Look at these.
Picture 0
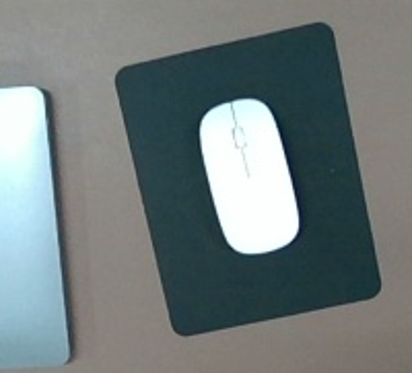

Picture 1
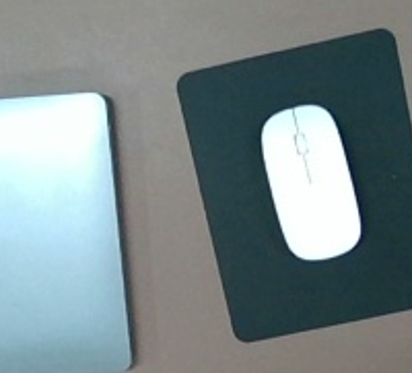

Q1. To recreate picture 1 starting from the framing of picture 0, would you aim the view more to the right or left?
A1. left

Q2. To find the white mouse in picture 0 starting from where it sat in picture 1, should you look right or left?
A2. left

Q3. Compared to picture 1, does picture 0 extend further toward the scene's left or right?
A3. right

